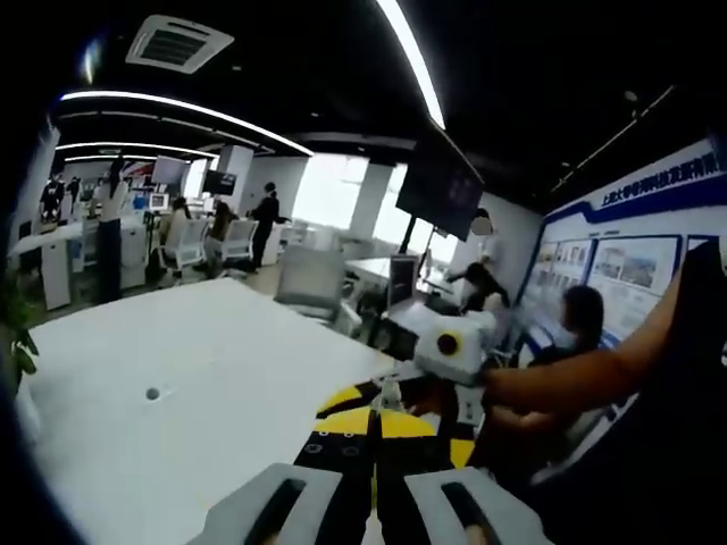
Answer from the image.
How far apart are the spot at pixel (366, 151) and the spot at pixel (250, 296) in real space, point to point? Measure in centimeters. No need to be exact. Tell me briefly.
I'd say 447 centimeters.

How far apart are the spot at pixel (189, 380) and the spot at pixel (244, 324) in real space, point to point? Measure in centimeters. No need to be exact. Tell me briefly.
I'd say 35 centimeters.

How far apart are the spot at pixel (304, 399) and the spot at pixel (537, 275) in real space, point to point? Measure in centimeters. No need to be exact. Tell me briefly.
I'd say 371 centimeters.

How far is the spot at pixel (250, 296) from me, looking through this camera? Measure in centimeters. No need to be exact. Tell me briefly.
It's 96 centimeters away.

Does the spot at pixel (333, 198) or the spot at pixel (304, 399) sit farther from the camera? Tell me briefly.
The spot at pixel (333, 198) is deeper.

